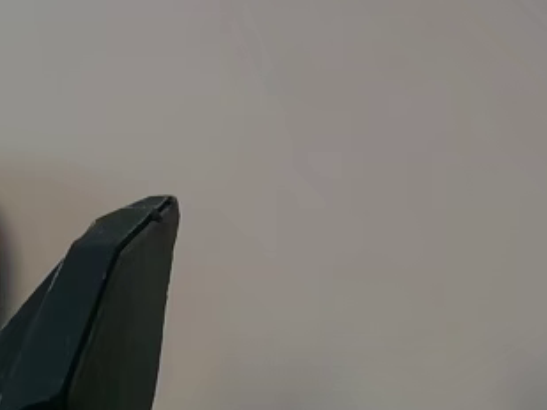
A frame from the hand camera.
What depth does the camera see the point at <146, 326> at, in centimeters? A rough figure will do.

approximately 10 centimeters

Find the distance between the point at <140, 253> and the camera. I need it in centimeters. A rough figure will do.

approximately 10 centimeters

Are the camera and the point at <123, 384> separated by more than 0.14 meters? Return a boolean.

false

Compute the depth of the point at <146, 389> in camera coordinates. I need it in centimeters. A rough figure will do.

approximately 10 centimeters

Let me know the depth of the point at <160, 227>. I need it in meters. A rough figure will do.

approximately 0.11 meters

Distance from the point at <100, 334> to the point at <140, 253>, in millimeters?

approximately 19 millimeters

